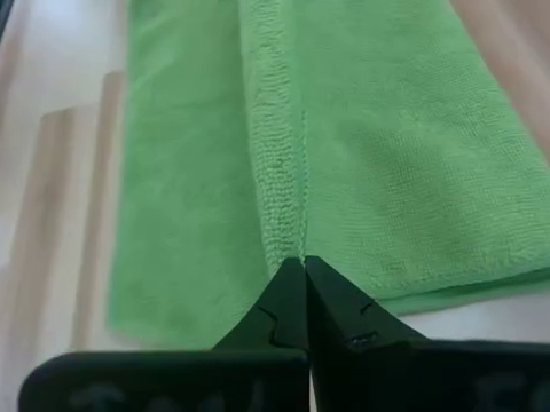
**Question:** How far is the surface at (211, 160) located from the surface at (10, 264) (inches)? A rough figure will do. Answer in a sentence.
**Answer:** My estimate is 5 in.

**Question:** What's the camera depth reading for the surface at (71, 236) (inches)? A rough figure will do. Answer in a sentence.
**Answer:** I'd estimate 8 in.

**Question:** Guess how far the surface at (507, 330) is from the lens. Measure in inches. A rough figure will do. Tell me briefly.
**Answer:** 6 in or so.

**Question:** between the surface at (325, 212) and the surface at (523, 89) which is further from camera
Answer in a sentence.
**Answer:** The surface at (523, 89) is the farther one.

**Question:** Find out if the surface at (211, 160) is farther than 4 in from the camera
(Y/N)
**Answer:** Y.

